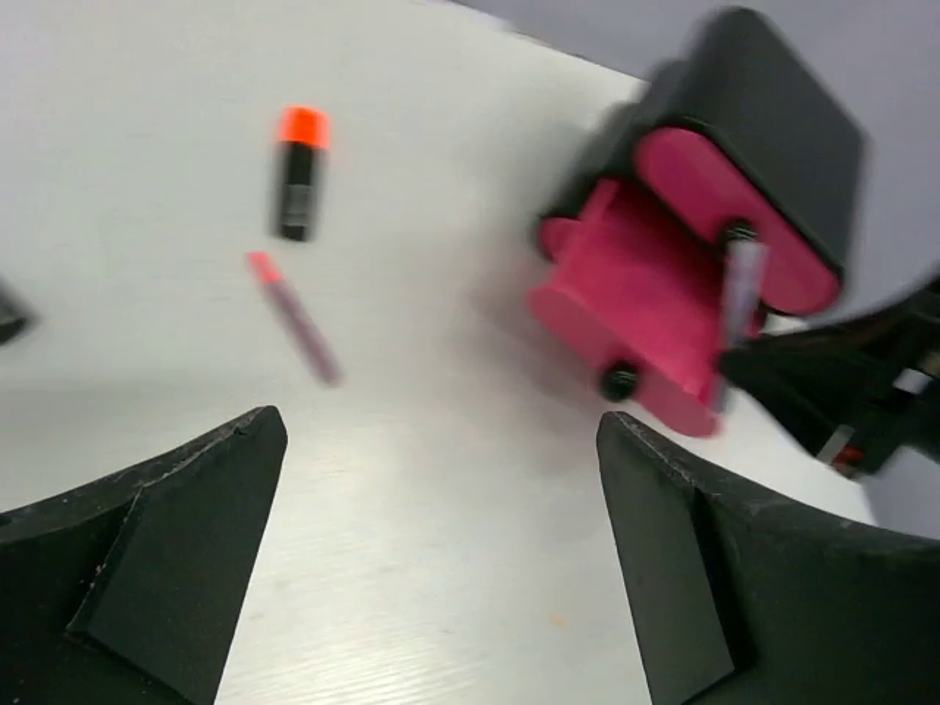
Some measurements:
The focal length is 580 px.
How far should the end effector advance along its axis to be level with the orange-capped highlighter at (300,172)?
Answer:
Still 277 mm.
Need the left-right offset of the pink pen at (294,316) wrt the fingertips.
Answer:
107 mm to the left, more or less.
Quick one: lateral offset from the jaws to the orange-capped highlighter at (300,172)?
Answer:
For the orange-capped highlighter at (300,172): 109 mm to the left.
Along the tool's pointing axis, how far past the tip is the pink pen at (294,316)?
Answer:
About 187 mm.
